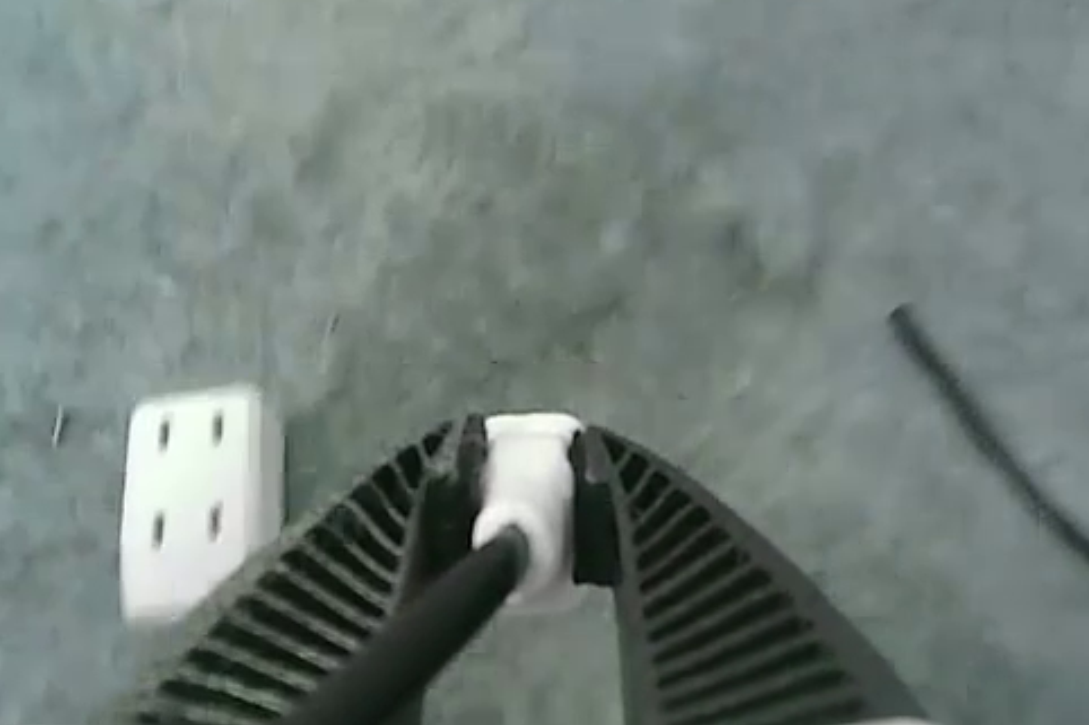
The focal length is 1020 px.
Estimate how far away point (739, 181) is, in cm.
29.4
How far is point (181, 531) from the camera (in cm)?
22.1
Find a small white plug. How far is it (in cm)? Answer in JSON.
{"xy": [532, 504], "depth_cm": 11.7}
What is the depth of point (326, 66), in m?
0.318
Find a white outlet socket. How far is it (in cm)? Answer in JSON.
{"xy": [199, 500], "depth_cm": 22.4}
